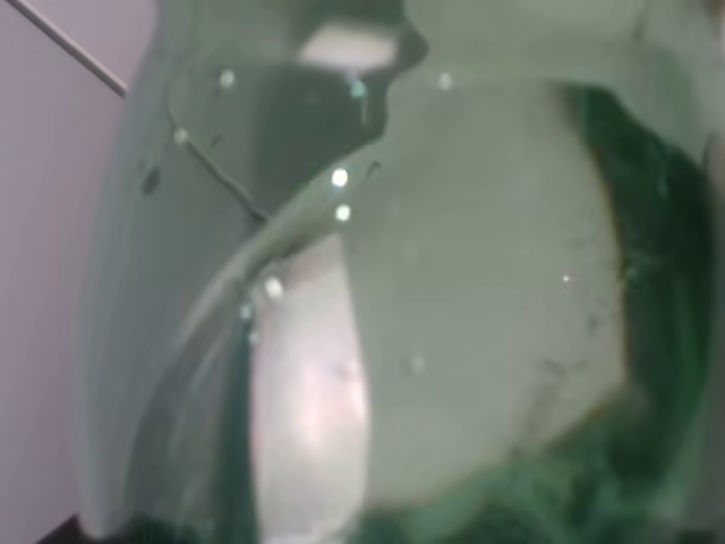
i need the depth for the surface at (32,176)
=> 394 mm
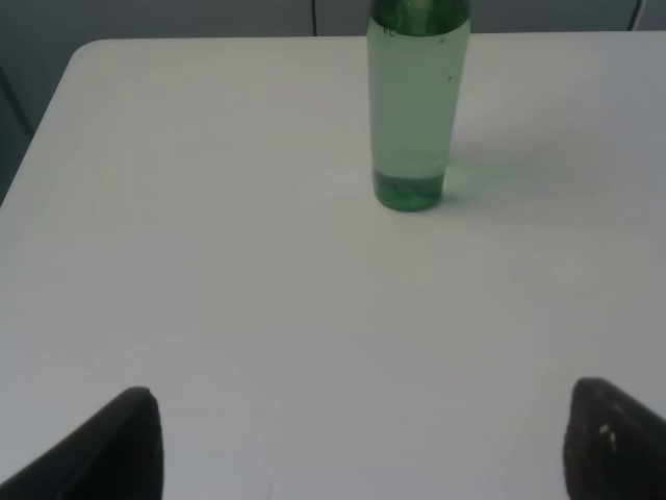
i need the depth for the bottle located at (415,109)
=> 400 mm
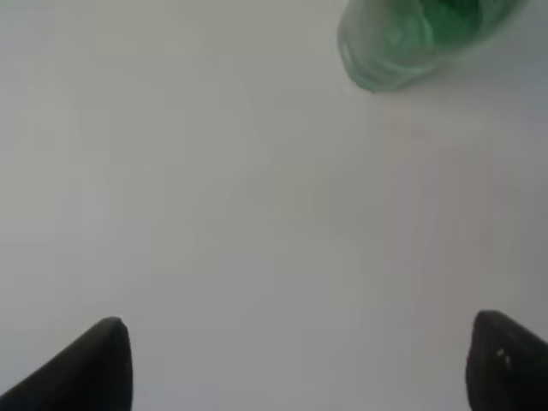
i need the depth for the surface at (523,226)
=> 375 mm
